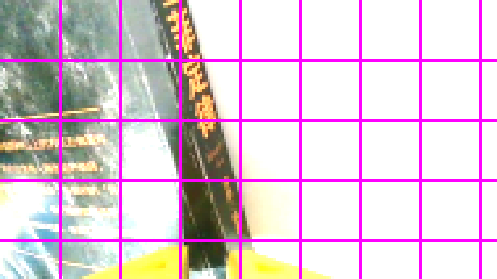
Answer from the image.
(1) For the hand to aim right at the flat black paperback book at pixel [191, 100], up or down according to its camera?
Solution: up
